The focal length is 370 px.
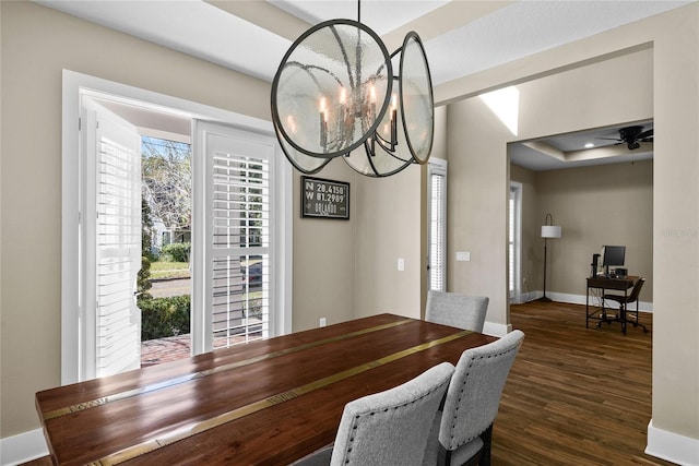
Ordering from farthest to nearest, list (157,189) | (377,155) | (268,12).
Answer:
(157,189)
(268,12)
(377,155)

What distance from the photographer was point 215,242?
292 cm

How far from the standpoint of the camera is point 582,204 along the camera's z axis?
23.5 ft

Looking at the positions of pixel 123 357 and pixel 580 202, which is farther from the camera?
pixel 580 202

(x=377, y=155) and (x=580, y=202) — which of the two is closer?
(x=377, y=155)

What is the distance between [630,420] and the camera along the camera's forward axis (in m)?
2.63

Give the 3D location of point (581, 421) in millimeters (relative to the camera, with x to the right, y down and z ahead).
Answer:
(1643, 1338, 2600)

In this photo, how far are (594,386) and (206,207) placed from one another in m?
3.63

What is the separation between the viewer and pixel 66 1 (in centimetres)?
208

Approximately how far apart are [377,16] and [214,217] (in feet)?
6.18

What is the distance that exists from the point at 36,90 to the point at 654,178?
12.1ft

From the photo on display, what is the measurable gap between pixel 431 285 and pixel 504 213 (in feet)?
4.42

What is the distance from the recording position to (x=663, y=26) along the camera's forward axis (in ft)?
7.16

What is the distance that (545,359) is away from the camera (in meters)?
3.94

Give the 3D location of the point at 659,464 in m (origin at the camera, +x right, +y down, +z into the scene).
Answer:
(1.79, 1.34, 2.12)

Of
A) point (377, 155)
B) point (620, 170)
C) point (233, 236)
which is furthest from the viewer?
point (620, 170)

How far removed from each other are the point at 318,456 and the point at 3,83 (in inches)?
97.9

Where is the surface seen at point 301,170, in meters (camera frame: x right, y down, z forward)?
(-0.22, -0.29, 1.72)

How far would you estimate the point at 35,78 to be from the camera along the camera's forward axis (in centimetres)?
208

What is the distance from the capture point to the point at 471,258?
16.6 ft

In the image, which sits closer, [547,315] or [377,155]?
[377,155]

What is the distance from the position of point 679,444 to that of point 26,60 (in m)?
4.31

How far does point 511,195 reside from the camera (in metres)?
7.06
